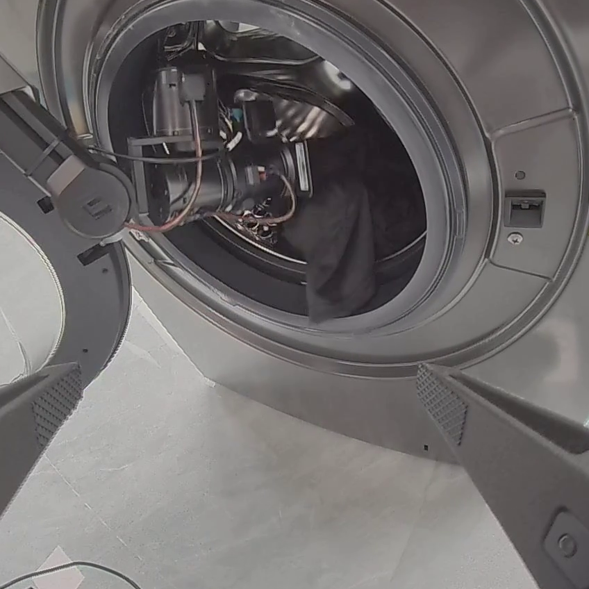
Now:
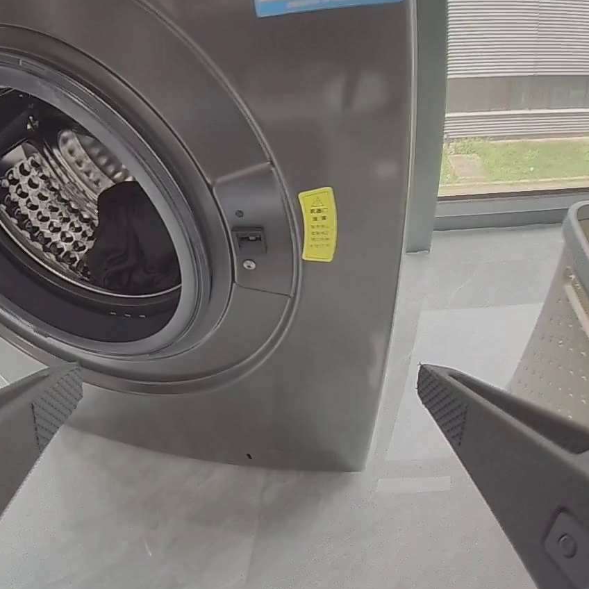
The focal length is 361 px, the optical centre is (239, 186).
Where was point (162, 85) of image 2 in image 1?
[446, 8]
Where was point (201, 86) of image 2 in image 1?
[501, 8]
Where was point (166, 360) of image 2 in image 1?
[373, 340]
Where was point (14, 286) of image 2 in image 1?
[203, 251]
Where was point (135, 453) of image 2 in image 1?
[298, 426]
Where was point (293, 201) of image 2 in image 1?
out of view
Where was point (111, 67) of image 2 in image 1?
out of view
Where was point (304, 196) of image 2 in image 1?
out of view
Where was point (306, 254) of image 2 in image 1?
out of view
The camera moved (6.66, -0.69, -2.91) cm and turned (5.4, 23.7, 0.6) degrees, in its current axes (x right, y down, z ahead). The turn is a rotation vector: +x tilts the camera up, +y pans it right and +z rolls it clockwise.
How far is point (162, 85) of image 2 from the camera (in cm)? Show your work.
Match in image 1: (446, 8)
Lens distortion: too large to triangulate
Estimated depth ≈ 18.7 cm
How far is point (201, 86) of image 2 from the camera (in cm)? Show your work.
Match in image 1: (501, 8)
Lens distortion: too large to triangulate
Estimated depth ≈ 18.2 cm
